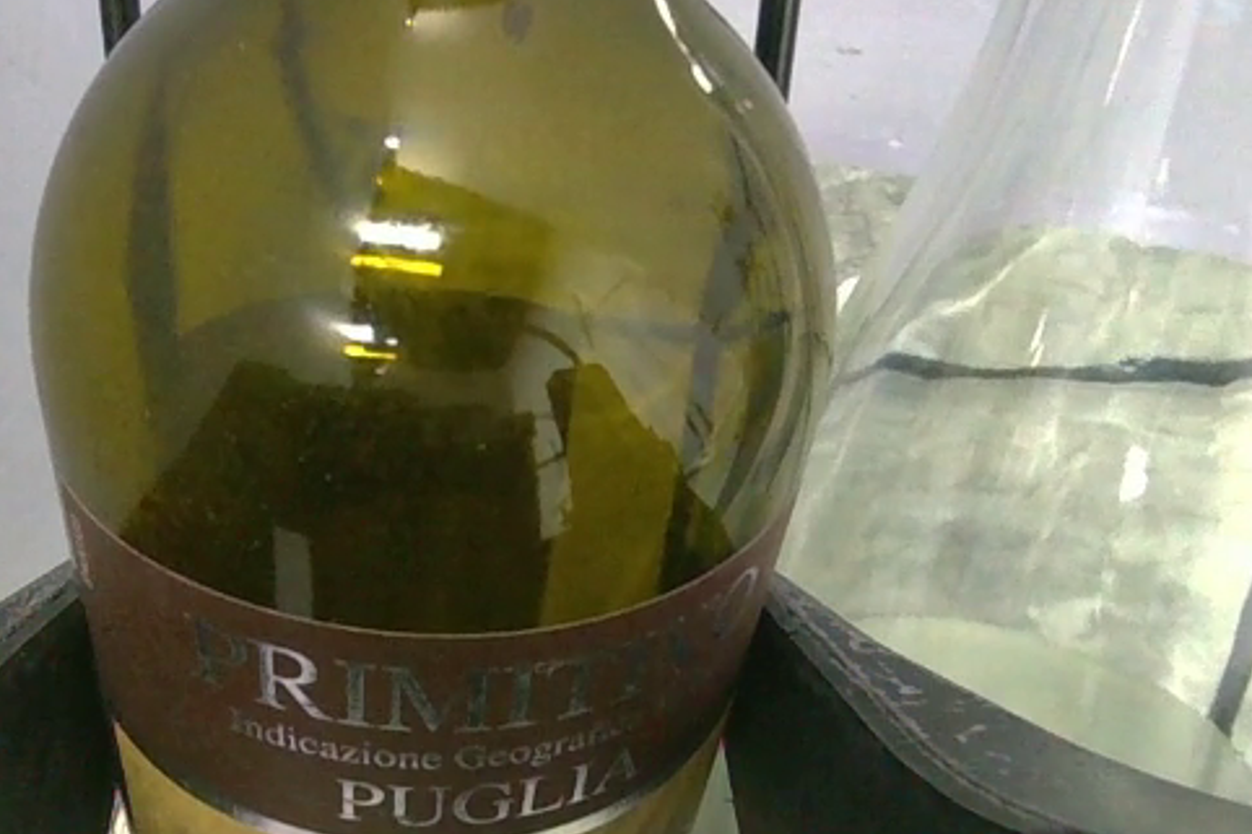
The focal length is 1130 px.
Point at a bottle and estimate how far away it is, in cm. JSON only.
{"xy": [435, 248], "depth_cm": 7.5}
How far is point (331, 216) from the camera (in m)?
0.076
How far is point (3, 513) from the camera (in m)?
0.210
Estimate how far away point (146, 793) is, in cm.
10.9
